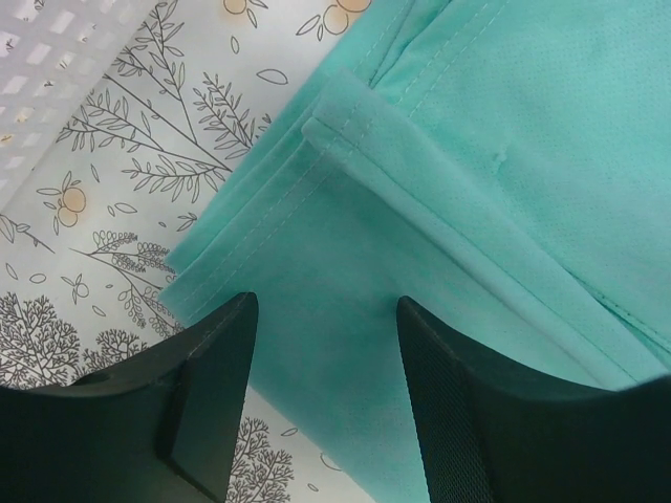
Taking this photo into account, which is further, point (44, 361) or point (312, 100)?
point (44, 361)

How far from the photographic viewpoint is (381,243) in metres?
0.15

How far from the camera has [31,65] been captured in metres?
0.11

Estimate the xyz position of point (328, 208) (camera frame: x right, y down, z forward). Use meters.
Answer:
(0.001, -0.017, 0.151)

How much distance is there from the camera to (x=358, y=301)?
0.15m

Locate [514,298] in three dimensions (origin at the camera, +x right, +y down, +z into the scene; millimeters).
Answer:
(67, 15, 146)

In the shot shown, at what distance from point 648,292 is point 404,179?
95 mm

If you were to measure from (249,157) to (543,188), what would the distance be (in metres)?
0.10

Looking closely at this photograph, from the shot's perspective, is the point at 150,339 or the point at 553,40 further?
the point at 150,339

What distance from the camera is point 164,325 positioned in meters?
0.17

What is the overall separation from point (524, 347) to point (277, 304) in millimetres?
93

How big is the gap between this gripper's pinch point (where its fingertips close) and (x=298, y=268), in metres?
0.02

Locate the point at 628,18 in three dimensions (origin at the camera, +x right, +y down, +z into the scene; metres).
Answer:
(0.098, -0.077, 0.132)

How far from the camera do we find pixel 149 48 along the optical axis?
0.15 metres

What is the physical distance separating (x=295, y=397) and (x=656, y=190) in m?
0.15

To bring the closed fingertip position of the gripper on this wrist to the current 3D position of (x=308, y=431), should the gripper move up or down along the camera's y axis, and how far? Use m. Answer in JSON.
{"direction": "down", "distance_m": 0.052}

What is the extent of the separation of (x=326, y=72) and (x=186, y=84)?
2.07 inches

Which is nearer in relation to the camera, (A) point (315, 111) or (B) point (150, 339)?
(A) point (315, 111)

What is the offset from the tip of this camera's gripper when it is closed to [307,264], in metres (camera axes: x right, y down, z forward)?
(-0.006, -0.015, 0.005)

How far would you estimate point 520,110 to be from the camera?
0.457ft

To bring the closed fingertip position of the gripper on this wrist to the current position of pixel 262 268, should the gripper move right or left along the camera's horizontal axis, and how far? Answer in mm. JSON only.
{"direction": "left", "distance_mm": 23}

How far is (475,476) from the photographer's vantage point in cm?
7.0

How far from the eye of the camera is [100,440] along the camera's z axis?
5.2 cm

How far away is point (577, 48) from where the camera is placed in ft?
0.44

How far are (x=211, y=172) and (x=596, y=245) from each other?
141 millimetres
